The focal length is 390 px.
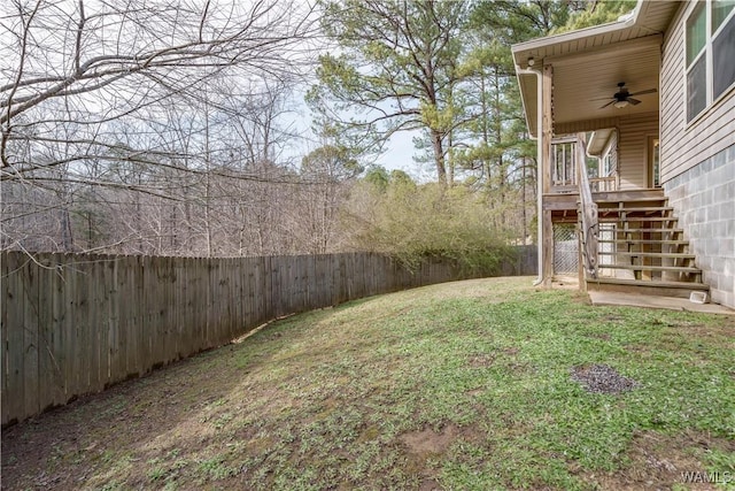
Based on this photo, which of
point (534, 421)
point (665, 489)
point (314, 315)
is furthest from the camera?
point (314, 315)

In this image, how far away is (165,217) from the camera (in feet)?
15.0

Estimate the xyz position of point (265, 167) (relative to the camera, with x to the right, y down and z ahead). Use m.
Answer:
(-1.03, -0.79, 3.89)

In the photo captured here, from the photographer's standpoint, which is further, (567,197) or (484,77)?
(484,77)

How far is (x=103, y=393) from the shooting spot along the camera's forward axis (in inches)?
158

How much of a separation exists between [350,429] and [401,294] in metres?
5.72

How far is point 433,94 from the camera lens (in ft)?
51.5

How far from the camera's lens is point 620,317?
386 cm

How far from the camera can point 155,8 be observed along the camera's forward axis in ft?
8.26

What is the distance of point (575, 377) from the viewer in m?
2.66

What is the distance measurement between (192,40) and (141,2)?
345 mm

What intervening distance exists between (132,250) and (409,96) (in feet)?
44.4

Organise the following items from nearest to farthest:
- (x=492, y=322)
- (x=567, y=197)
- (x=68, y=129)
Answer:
(x=68, y=129) → (x=492, y=322) → (x=567, y=197)

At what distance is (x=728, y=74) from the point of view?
3.93 m

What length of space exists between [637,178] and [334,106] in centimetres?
990

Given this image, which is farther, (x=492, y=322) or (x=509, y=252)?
(x=509, y=252)

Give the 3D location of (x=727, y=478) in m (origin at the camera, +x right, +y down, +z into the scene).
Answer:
(1.57, 1.01, 1.67)

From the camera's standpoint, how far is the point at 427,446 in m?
2.18

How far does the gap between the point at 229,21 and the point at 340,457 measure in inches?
112

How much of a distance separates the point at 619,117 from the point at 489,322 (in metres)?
7.83

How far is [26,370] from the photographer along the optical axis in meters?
3.33

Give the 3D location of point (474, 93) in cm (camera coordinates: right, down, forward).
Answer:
(460, -649, 1650)

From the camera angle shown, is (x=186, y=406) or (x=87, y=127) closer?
(x=87, y=127)
